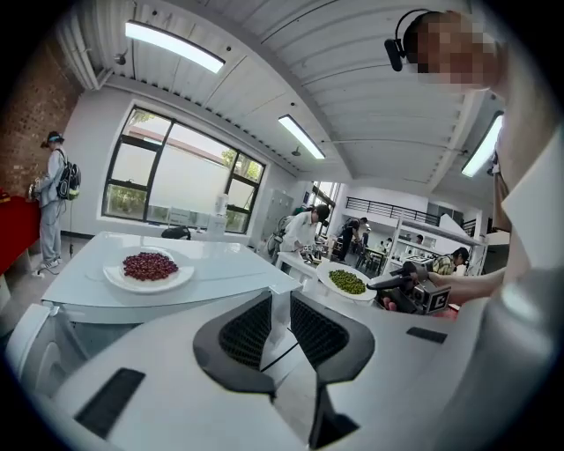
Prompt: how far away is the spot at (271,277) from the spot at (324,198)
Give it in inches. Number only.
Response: 216.6

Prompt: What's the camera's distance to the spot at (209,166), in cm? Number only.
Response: 272.1

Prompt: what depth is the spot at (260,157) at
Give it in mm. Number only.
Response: 3323

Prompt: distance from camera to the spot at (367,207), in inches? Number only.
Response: 221.8

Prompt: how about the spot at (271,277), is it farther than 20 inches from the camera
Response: Nope.

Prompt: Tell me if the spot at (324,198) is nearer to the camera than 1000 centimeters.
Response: Yep.

